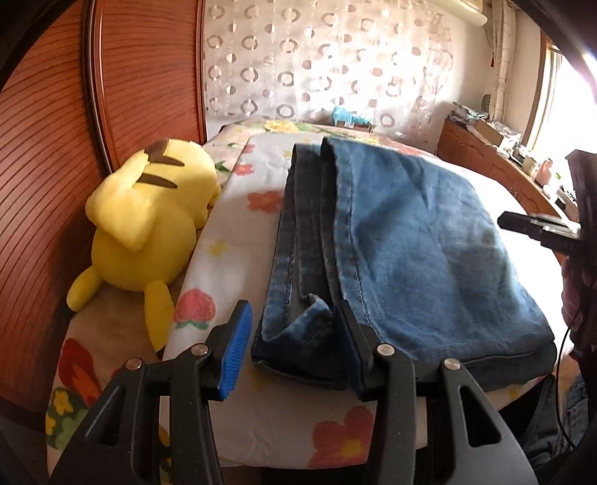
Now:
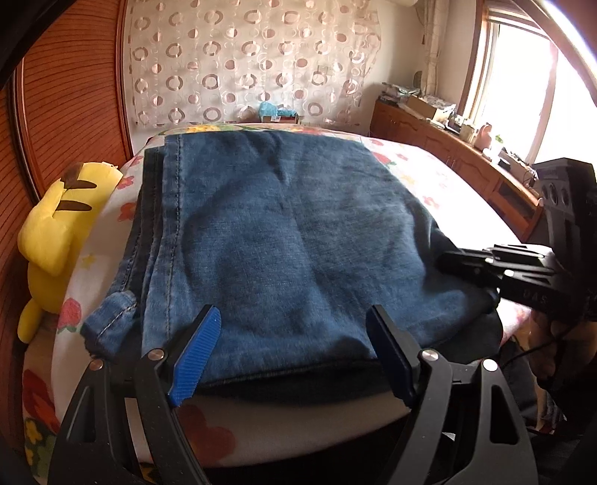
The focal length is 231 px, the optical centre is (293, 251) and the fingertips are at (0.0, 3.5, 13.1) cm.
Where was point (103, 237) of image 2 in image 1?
[233, 225]
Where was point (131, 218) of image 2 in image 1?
[267, 210]
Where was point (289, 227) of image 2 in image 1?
[438, 251]
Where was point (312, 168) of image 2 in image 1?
[444, 198]
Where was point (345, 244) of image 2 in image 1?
[475, 271]
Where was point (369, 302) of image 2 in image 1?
[494, 319]
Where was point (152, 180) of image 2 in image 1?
[304, 177]
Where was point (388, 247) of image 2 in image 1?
[500, 280]
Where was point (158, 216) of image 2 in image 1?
[319, 216]
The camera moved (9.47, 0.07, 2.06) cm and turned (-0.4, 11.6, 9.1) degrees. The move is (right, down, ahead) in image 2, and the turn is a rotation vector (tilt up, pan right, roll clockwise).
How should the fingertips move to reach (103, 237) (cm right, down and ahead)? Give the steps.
Match in image 1: (233, 225)
Lens distortion: too large to triangulate
Depth ≈ 18.0 cm
Right of the camera ≈ -19.9 cm
Down from the camera ≈ -1.4 cm
From the fingertips = (right, down, depth) - fingertips = (-19.9, -1.4, 18.0) - (0.0, 3.5, 13.1) = (-19.9, -4.9, 4.9) cm
Between the fingers? no
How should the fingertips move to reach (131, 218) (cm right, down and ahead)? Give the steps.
Match in image 1: (267, 210)
Lens distortion: too large to triangulate
Depth ≈ 20.3 cm
Right of the camera ≈ -17.5 cm
Down from the camera ≈ -3.5 cm
From the fingertips = (right, down, depth) - fingertips = (-17.5, -3.5, 20.3) - (0.0, 3.5, 13.1) = (-17.5, -7.0, 7.2) cm
Between the fingers? no
